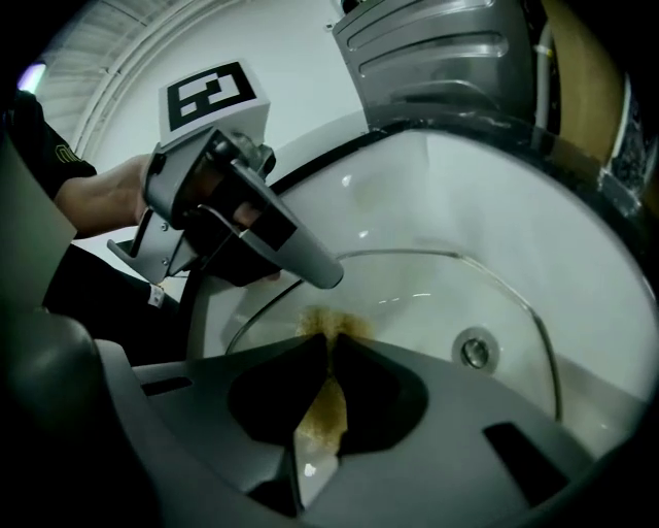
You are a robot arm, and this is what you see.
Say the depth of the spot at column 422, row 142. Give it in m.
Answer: Roughly 0.156 m.
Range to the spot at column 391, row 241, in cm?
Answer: Roughly 19.3 cm.
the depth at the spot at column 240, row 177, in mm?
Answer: Roughly 67 mm.
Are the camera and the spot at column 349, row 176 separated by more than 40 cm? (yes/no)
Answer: No.
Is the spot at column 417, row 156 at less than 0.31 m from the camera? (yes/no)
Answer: Yes.
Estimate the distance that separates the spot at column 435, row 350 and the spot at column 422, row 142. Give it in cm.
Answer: Roughly 25.3 cm.
